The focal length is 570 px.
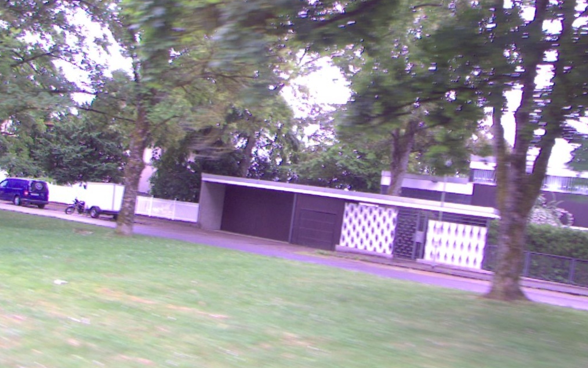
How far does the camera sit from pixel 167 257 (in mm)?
15951

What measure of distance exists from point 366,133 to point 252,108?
487 centimetres

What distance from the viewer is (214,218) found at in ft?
128

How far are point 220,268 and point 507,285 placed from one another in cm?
701

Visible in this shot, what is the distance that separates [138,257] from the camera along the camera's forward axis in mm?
15026

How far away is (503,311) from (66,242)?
1236 centimetres

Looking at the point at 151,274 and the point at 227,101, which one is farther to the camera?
the point at 151,274

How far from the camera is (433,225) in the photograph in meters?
28.6

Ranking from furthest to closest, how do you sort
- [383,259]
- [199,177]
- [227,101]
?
1. [199,177]
2. [383,259]
3. [227,101]

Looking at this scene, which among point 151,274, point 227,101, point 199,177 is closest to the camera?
point 227,101

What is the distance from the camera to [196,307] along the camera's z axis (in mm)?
8752

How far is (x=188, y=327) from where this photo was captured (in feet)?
23.7

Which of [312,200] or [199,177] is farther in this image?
[199,177]

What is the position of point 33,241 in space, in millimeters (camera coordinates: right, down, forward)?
(-6938, 1547, 16641)

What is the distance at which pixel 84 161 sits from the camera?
45.8 meters

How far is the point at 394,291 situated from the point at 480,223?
50.8 ft

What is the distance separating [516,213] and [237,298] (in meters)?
7.03

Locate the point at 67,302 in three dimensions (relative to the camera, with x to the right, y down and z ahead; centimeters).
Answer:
(-307, 159, 828)

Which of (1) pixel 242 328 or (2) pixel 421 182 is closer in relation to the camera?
(1) pixel 242 328

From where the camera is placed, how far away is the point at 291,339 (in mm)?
6897

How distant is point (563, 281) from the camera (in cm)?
2436

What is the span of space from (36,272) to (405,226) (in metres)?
27.6

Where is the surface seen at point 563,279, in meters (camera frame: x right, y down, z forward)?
(12.25, 4.09, 24.36)
